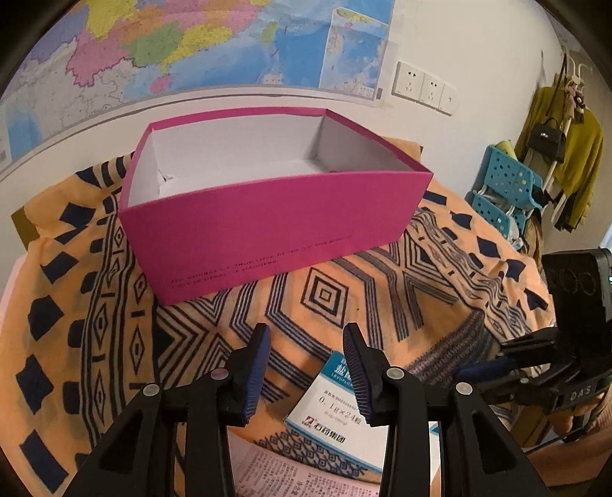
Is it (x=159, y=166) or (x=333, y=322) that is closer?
(x=333, y=322)

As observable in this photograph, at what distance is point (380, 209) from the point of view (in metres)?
0.225

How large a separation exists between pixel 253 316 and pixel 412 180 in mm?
202

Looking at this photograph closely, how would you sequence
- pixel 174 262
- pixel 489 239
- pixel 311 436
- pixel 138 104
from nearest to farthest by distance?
pixel 311 436, pixel 174 262, pixel 138 104, pixel 489 239

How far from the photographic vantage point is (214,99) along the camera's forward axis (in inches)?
11.32

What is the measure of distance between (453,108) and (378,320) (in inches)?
25.85

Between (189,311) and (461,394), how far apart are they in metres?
0.199

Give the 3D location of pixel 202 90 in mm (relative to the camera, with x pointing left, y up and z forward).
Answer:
(167, 284, 267)

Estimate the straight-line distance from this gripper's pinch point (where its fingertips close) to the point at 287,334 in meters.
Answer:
0.062

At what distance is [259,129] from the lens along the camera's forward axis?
32.4cm

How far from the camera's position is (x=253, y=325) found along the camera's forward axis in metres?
0.188

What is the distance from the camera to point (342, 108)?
1.266 ft

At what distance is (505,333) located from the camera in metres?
0.206

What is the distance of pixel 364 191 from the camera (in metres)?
0.193

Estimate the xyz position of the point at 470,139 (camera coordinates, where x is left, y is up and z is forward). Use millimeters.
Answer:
(-551, 438, 561)

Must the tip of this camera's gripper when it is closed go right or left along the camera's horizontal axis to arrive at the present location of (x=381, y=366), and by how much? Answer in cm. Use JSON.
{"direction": "right", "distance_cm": 2.9}

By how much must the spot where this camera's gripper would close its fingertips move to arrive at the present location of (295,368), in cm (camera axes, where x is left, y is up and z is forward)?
(0.9, -4.1, 3.7)

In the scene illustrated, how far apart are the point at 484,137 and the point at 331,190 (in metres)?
0.853

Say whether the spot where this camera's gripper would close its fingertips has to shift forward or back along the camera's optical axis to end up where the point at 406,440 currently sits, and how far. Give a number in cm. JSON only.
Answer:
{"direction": "back", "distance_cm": 8.4}

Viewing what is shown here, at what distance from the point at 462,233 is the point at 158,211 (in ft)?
1.402

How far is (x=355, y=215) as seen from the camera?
213mm

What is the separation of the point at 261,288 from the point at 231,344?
0.062 m

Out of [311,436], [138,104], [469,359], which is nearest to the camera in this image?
[311,436]

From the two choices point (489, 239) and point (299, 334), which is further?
point (489, 239)

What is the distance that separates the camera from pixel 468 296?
243 mm

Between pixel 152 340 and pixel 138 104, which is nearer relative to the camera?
pixel 152 340

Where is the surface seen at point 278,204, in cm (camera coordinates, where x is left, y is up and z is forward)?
(2.0, 4.6, 16.3)
